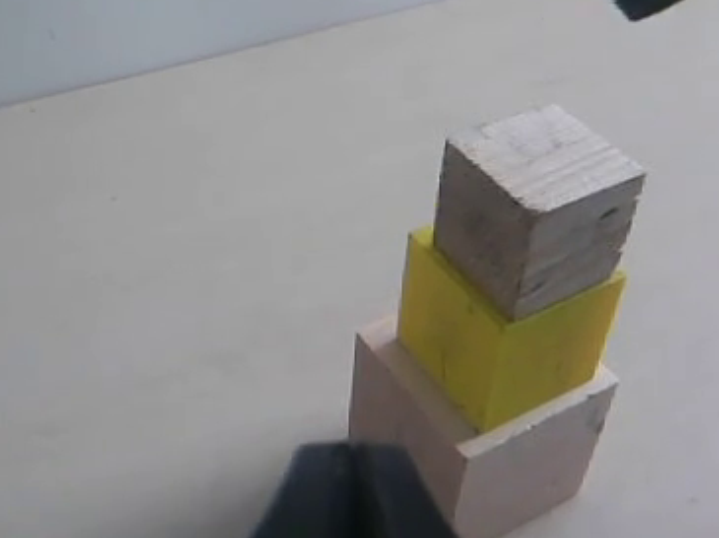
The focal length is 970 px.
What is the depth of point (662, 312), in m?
0.548
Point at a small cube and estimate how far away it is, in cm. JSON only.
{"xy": [536, 194], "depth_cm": 31.1}
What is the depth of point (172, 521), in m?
0.430
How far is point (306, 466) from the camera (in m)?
0.108
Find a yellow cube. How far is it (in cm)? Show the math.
Position in the image: (501, 369)
Edges: (399, 316), (600, 363)
Size in pixels = sqrt((600 - 399)**2 + (363 - 316)**2) = 206 px
Actual size ~ 8.2 cm
Depth = focal length * actual size / size in pixels = 970 * 8.2 / 206 = 38.6 cm
